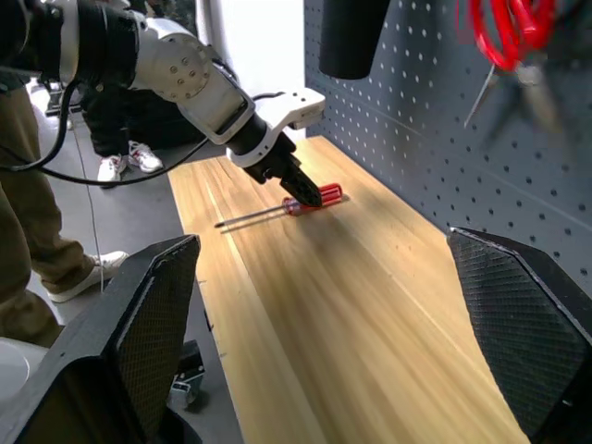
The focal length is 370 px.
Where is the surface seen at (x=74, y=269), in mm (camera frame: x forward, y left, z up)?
(1155, 695, -161)

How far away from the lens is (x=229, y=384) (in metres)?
0.292

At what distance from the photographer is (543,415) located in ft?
0.216

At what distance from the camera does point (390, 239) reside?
1.456 ft

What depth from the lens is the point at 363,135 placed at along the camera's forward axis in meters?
0.570

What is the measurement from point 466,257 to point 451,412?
0.763 ft

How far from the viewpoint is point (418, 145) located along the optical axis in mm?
456

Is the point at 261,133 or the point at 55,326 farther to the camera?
the point at 55,326

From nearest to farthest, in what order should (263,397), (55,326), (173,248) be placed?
(173,248) < (263,397) < (55,326)

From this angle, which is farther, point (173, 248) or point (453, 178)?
point (453, 178)

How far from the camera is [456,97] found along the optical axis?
37.5 centimetres

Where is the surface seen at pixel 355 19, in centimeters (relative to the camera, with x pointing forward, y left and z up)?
(35.8, -6.4, 19.8)

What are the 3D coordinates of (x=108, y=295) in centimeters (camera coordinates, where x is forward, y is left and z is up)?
(6.7, 3.4, -1.4)

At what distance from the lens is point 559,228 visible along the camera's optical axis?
314 mm

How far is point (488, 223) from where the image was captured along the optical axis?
38.4cm

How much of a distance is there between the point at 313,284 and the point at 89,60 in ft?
0.914

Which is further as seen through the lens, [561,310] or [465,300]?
[465,300]

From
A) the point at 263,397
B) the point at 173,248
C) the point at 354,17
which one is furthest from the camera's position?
the point at 354,17

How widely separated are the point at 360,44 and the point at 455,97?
0.113m

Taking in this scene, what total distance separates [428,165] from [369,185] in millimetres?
116

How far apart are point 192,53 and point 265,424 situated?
0.301 m

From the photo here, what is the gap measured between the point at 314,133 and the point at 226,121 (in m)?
0.409

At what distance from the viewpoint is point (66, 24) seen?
0.805 feet
